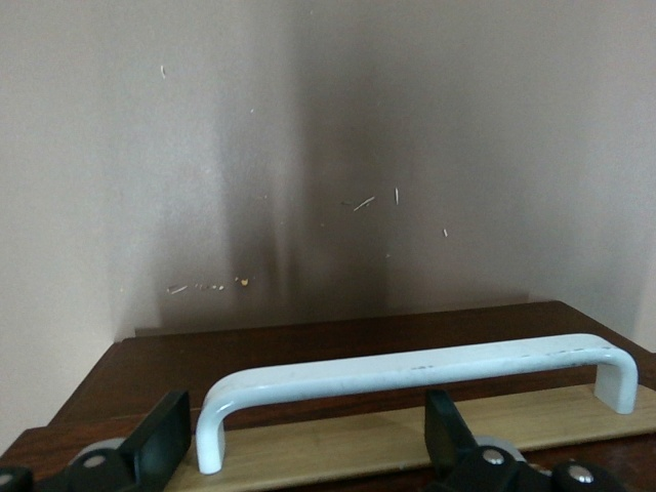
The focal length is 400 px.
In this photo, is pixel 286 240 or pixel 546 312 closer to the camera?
pixel 286 240

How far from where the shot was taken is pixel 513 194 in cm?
29.4

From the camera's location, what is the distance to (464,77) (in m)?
0.27

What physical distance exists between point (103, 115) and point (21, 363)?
182mm

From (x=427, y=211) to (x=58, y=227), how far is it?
0.25 m

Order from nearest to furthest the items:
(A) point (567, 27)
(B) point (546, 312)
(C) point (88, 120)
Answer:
(C) point (88, 120) → (A) point (567, 27) → (B) point (546, 312)

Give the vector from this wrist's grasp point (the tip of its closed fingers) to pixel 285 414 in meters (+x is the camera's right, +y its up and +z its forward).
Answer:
(-0.009, -0.008, 0.004)

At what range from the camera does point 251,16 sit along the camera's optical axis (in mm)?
237

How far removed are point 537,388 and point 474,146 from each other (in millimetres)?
167

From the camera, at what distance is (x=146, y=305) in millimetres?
277

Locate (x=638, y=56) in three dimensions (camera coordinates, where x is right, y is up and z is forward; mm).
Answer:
(216, 137, 279)

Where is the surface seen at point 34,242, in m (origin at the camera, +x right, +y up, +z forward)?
(-0.192, 0.005, 0.254)

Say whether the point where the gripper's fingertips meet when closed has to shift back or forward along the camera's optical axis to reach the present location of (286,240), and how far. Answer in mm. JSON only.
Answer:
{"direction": "forward", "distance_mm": 115}

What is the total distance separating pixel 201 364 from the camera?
24.5cm

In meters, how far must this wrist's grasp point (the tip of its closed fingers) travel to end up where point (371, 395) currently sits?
0.03

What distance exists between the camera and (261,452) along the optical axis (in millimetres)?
139

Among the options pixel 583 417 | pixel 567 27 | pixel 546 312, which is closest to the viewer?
pixel 583 417

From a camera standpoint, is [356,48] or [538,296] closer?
[356,48]

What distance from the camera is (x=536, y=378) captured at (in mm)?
198

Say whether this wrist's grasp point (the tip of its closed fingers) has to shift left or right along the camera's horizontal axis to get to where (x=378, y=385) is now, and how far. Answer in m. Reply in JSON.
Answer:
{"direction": "right", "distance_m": 0.026}

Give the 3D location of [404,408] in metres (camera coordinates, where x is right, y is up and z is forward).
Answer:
(0.031, -0.067, 0.169)

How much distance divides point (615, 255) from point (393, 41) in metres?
0.25

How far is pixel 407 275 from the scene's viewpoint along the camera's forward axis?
0.982 feet

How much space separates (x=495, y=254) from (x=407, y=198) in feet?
0.28

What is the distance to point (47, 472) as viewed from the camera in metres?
0.15

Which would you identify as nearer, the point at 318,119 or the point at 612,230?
the point at 318,119

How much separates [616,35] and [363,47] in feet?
0.59
